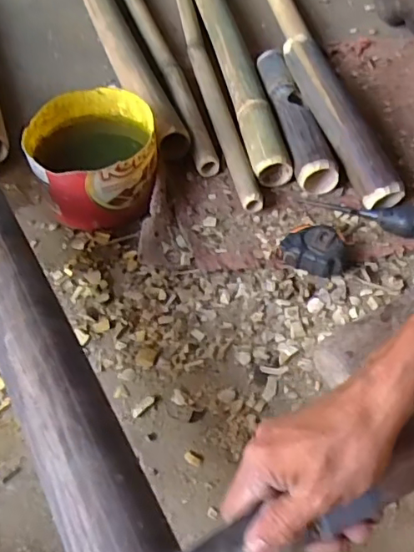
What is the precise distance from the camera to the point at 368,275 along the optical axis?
1.987 feet

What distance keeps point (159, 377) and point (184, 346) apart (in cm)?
4.0

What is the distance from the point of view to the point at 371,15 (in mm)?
953

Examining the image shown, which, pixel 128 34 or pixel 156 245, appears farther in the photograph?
pixel 128 34

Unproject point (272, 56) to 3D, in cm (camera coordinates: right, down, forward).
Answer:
(9.5, -32.0, 77.4)

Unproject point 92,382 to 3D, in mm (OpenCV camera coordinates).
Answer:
(-86, 80, 433)

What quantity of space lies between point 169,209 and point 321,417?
0.384m

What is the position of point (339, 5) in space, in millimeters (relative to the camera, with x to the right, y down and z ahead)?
(251, -514, 993)

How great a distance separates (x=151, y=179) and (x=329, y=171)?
21.5cm

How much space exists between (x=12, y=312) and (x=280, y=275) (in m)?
0.286

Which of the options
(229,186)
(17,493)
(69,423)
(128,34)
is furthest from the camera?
(128,34)

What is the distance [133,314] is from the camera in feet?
1.951

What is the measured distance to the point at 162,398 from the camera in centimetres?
53.8

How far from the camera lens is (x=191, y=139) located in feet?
2.320

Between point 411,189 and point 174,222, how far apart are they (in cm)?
30.0

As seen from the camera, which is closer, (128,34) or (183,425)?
(183,425)

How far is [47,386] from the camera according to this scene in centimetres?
41.4

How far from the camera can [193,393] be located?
538mm

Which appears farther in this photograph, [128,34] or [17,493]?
[128,34]

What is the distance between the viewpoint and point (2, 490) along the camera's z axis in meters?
0.492

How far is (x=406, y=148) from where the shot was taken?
0.717 m

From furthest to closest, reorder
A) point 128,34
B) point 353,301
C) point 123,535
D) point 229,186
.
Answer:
point 128,34, point 229,186, point 353,301, point 123,535

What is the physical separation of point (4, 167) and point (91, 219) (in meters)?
0.180
